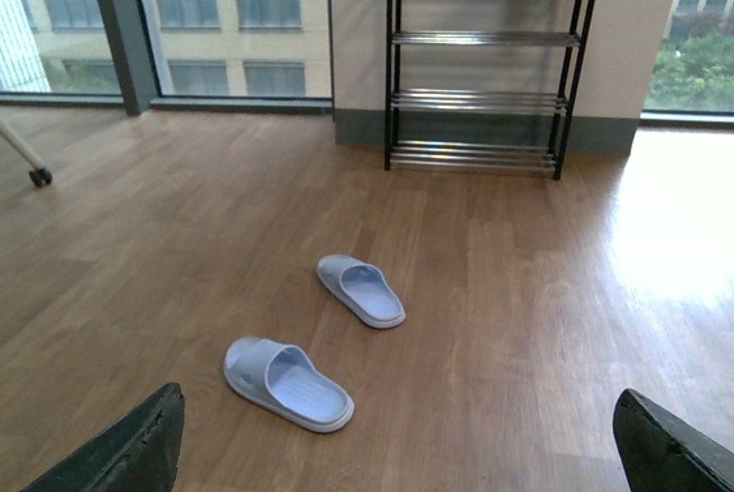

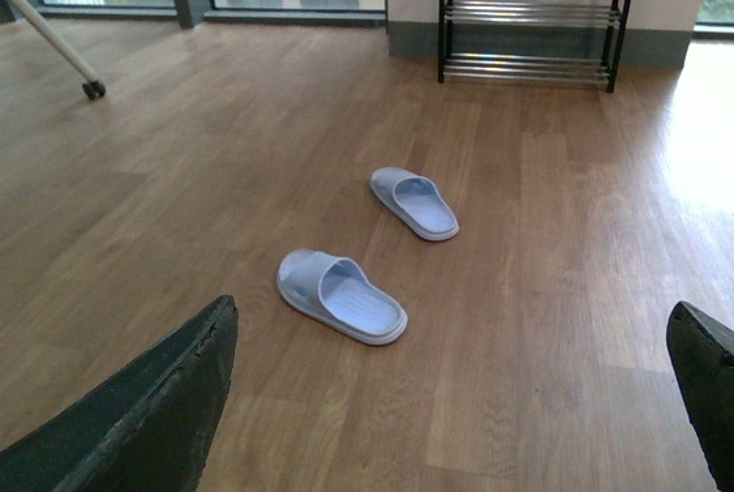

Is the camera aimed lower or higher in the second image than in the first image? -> Lower
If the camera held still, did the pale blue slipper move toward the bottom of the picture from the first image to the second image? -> No
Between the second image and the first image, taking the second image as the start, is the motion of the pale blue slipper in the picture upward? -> No
